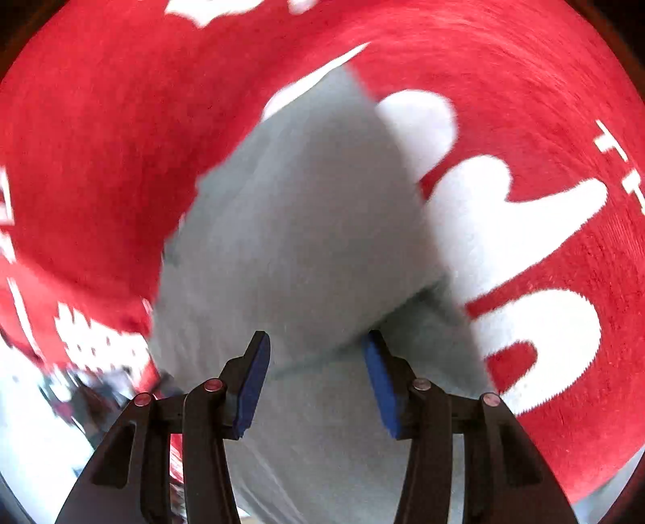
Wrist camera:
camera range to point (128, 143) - 147 millimetres
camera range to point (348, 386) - 148 millimetres
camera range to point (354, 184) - 148 millimetres
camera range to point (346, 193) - 151 millimetres
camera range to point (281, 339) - 175 millimetres
